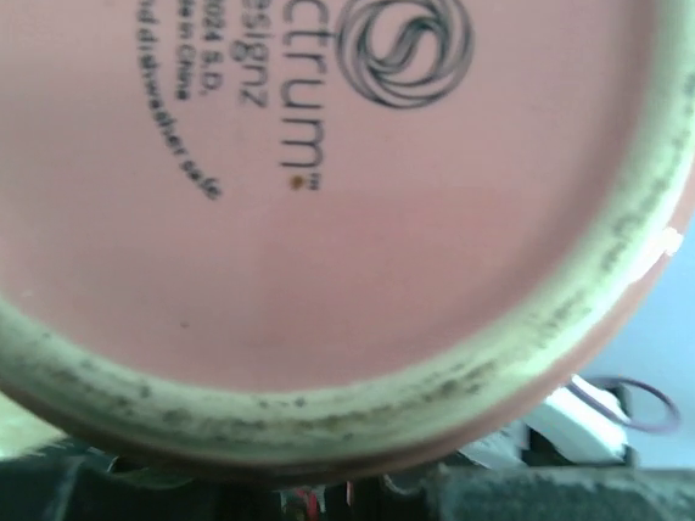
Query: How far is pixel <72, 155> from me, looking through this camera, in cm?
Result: Approximately 6.5 cm
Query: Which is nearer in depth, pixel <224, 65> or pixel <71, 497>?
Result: Pixel <71, 497>
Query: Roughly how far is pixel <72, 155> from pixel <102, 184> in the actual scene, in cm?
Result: Approximately 0.5 cm
